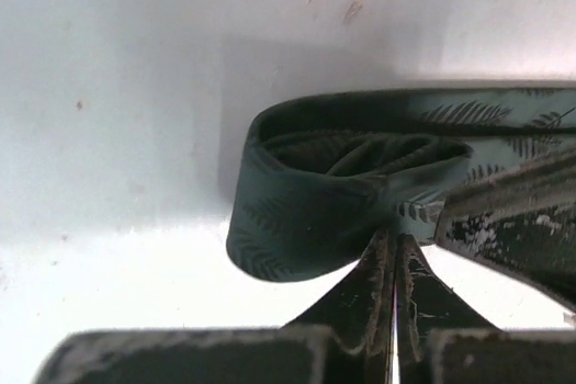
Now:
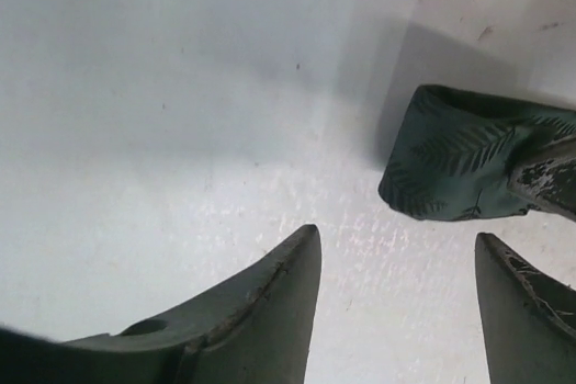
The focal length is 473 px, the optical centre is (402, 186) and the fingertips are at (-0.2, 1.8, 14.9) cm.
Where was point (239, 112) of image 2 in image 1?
[12, 179]
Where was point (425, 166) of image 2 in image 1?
[263, 230]
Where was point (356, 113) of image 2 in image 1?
[189, 148]
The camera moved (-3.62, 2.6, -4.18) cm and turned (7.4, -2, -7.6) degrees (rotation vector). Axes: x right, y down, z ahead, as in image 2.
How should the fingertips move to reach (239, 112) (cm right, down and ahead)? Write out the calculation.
Same point in image 1: (12, 179)
Lens distortion: small
Without the rotation = (12, 179) rotated by (-7.4, 2, 7.6) degrees = (39, 190)
Shift in x = 39 - 239 = -200 px
Pixels from centre = 39 - 402 = -363 px
Depth = (focal length · move right - pixels from centre · move ahead) / shift = (473 · (-3.62) - (-363) · (-4.18)) / (-200) = (-1712.26 - 1517.34) / (-200) = -3229.6 / (-200) = 16.1 cm
Right of the camera = (x - centre x) · depth / focal length = (239 - 402) · 16.1 / 473 = -5.5 cm
Down from the camera = (y - centre y) · depth / focal length = (112 - 186) · 16.1 / 473 = -2.5 cm
Offset = (right, down, depth) - fingertips = (-5.5, -2.5, 16.1) - (-0.2, 1.8, 14.9) = (-5.3, -4.3, 1.2) cm
Would the fingertips close on that exact spot? no
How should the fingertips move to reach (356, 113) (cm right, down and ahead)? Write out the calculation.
Same point in image 1: (189, 148)
Lens distortion: small
Without the rotation = (189, 148) rotated by (-7.4, 2, 7.6) degrees = (212, 183)
Shift in x = 212 - 356 = -144 px
Pixels from centre = 212 - 402 = -190 px
Depth = (focal length · move right - pixels from centre · move ahead) / shift = (473 · (-3.62) - (-190) · (-4.18)) / (-144) = (-1712.26 - 794.2) / (-144) = -2506.46 / (-144) = 17.4 cm
Right of the camera = (x - centre x) · depth / focal length = (356 - 402) · 17.4 / 473 = -1.7 cm
Down from the camera = (y - centre y) · depth / focal length = (113 - 186) · 17.4 / 473 = -2.7 cm
Offset = (right, down, depth) - fingertips = (-1.7, -2.7, 17.4) - (-0.2, 1.8, 14.9) = (-1.5, -4.5, 2.5) cm
Would the fingertips close on that exact spot? no
